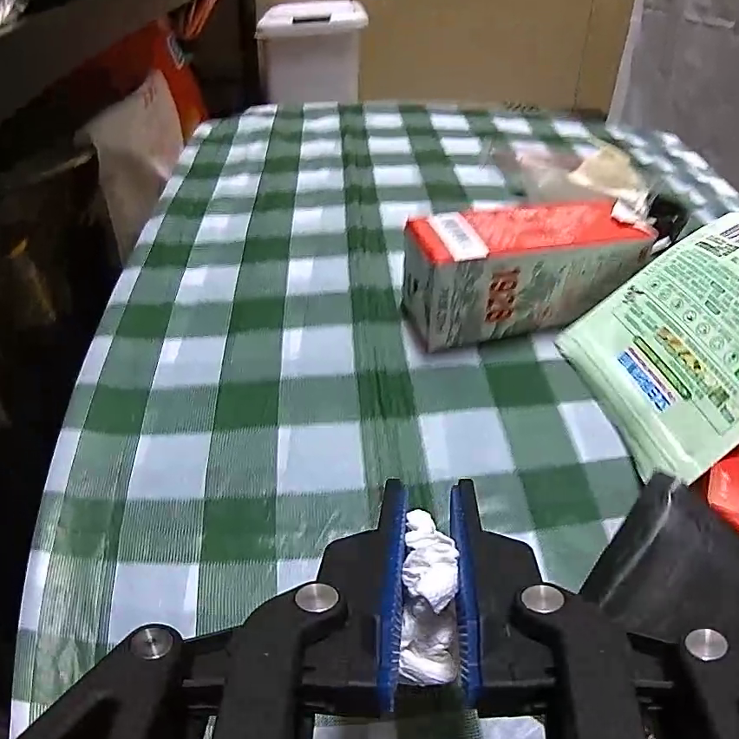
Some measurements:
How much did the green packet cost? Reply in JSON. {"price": null, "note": "can't tell from the photo"}
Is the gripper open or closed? The gripper is closed on something.
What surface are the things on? A table with a green-and-white checked cloth
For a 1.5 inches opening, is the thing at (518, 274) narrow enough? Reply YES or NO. NO
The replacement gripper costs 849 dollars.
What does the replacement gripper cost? The replacement gripper costs 849 dollars.
